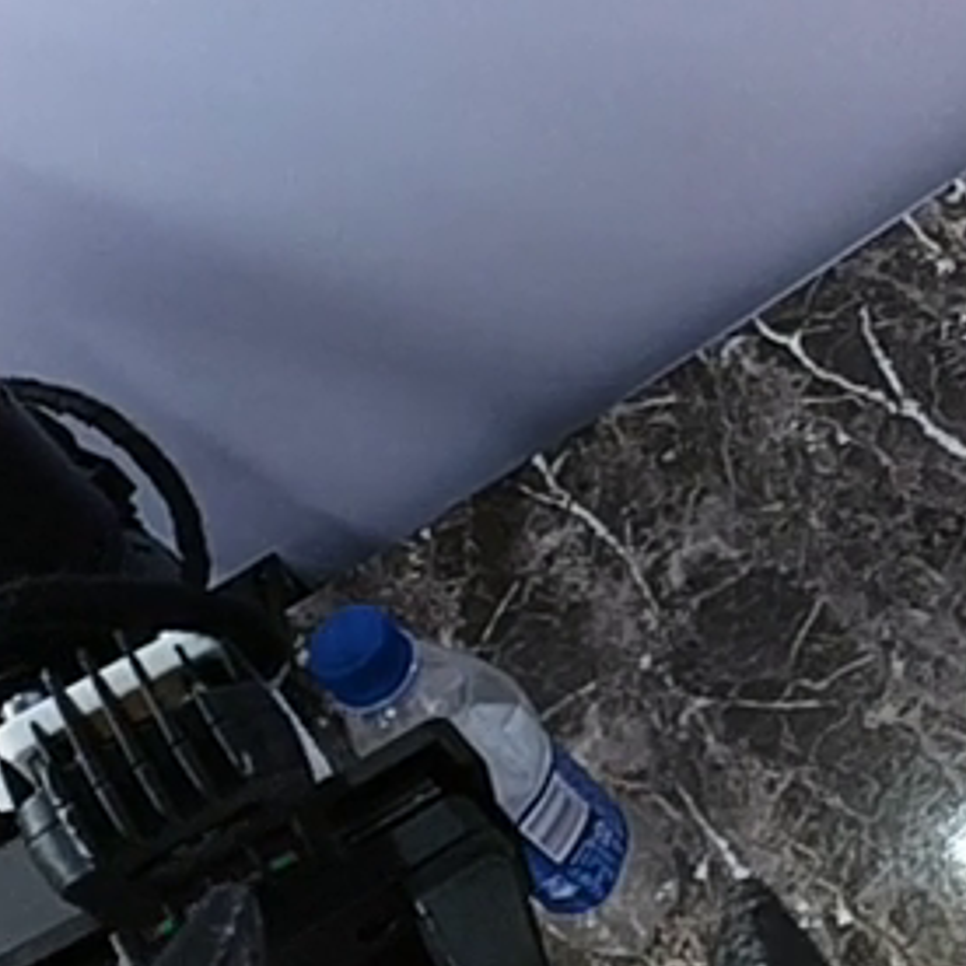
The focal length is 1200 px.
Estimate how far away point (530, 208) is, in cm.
71.1
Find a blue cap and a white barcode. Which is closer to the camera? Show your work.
Blue cap: at (362, 656), depth ≈ 36.1 cm
White barcode: at (558, 817), depth ≈ 40.9 cm
Depths: 36.1 < 40.9
Closer to the camera: blue cap
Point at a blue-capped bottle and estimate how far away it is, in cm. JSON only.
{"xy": [603, 883], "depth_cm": 43.4}
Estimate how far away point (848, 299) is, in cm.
70.5
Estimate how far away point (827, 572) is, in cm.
57.5
